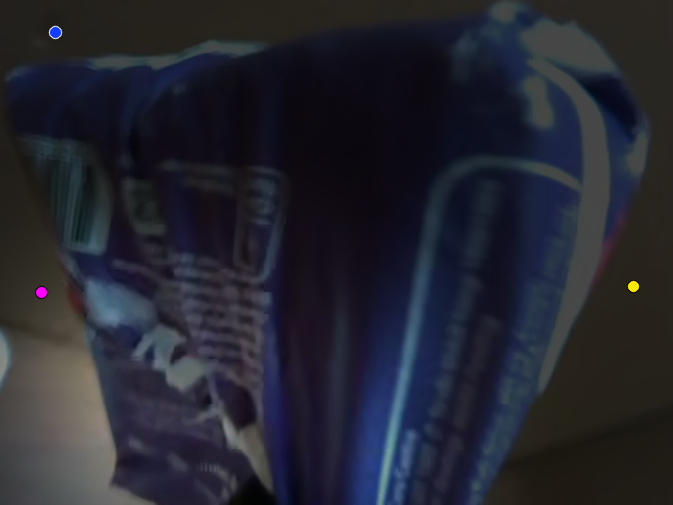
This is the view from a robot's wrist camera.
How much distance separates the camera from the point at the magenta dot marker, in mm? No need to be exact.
Around 350 mm.
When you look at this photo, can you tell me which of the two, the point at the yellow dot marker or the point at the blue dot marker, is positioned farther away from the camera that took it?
The point at the yellow dot marker.
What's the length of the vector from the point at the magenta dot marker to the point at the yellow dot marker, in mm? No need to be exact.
Around 497 mm.
